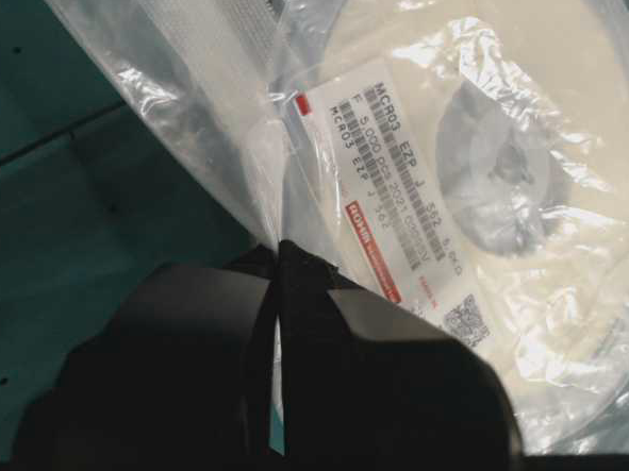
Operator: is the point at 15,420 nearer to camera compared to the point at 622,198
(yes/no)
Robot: Yes.
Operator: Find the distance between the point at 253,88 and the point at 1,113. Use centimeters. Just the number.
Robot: 6.1
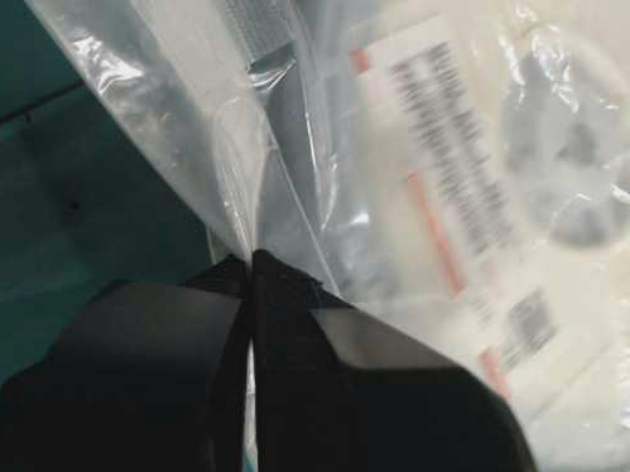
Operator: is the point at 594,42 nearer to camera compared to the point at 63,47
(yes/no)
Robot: No.
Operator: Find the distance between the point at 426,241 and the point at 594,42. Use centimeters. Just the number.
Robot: 8.1
